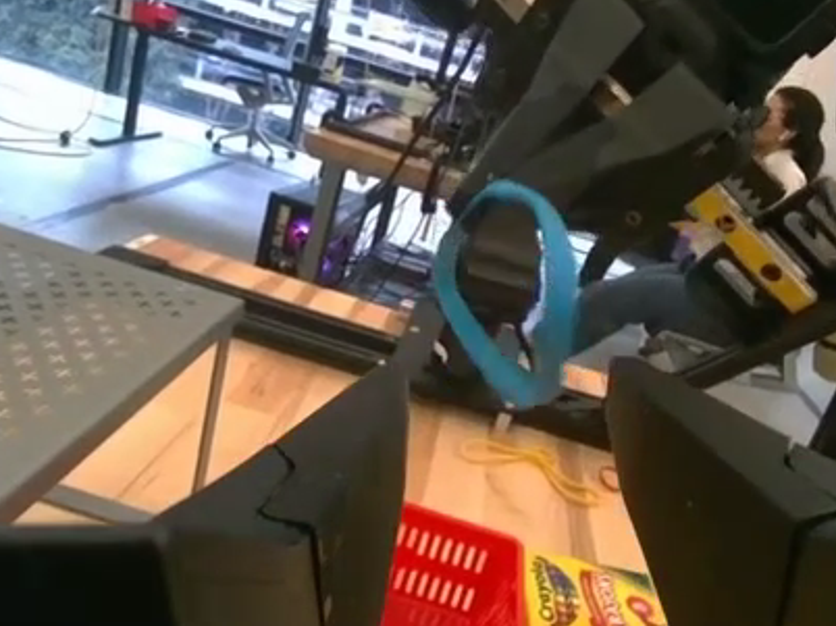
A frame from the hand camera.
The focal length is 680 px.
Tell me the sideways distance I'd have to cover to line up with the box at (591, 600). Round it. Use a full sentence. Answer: The TCP must translate sideways to align with the box at (591, 600), by 8 cm to the right.
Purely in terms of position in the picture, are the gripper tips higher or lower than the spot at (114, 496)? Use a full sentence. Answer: In the picture, the gripper tips appear higher than the spot at (114, 496).
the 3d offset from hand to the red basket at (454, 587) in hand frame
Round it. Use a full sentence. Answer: Along the gripper's own axes, the red basket is offset from the fingertips by 1 cm to the left, 25 cm down and 21 cm forward.
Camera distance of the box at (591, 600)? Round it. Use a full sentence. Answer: As far as I can tell, the box at (591, 600) is 43 cm from the camera.
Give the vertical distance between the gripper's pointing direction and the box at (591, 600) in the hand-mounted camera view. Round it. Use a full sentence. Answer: Relative to where the jaws point in the wrist view, the box at (591, 600) is 29 cm down.
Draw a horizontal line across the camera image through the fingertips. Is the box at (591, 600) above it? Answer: No.
